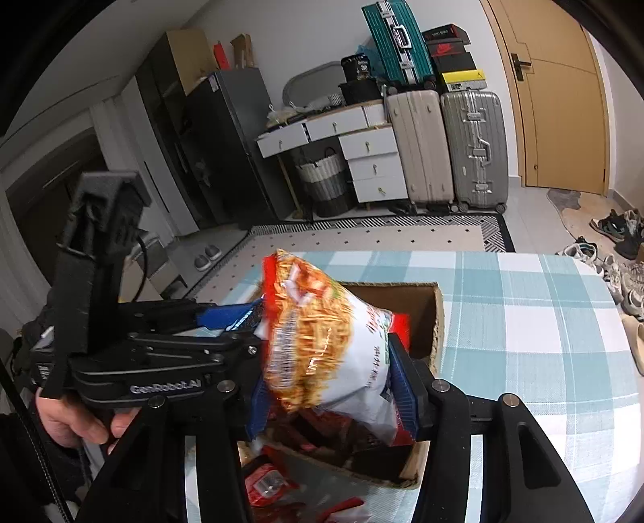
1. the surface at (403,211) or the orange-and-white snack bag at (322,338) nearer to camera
The orange-and-white snack bag at (322,338).
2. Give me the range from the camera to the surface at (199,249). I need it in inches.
96.7 in.
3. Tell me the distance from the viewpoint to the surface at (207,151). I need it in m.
2.006 m.
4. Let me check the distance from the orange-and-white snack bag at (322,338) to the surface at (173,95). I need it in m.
3.043 m.
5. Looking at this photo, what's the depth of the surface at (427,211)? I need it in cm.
164.9 cm.
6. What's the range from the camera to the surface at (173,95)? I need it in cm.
168.4 cm.
